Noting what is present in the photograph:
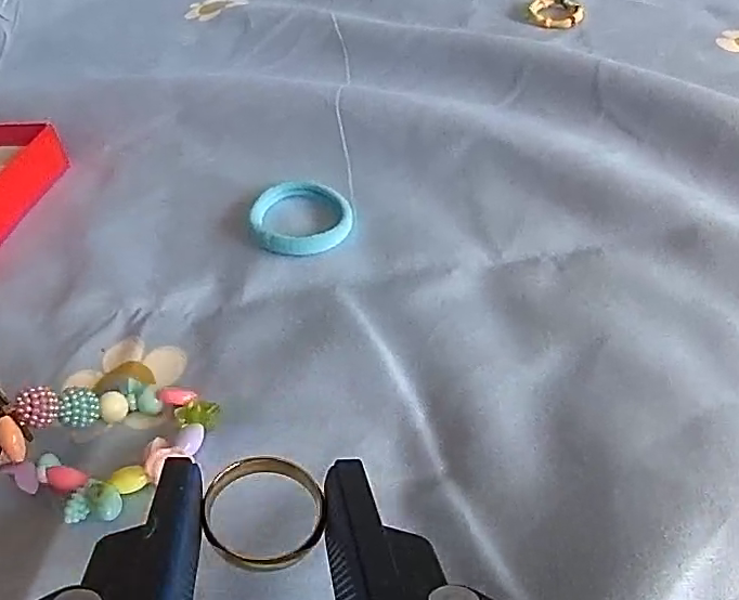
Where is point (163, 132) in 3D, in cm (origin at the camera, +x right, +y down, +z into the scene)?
(-9.9, -8.3, 30.9)

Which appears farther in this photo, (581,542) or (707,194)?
(707,194)

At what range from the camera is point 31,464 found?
0.580ft

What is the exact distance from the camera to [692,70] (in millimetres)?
263

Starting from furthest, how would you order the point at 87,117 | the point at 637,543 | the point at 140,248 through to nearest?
the point at 87,117
the point at 140,248
the point at 637,543

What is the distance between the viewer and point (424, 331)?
0.644 ft

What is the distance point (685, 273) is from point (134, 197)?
22.6cm

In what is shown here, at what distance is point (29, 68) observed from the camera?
0.42m

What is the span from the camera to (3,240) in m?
0.29

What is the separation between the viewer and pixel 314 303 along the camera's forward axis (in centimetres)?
21.5

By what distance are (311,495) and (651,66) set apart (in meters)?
0.23

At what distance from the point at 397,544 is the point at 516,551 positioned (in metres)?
0.06

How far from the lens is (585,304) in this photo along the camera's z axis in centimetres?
18.9

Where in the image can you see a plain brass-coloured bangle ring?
(263, 513)

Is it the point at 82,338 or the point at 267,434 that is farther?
the point at 82,338

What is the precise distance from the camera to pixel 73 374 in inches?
8.53

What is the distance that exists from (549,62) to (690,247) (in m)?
0.11

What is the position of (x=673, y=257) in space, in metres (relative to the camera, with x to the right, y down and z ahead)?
(0.096, -0.013, 0.194)
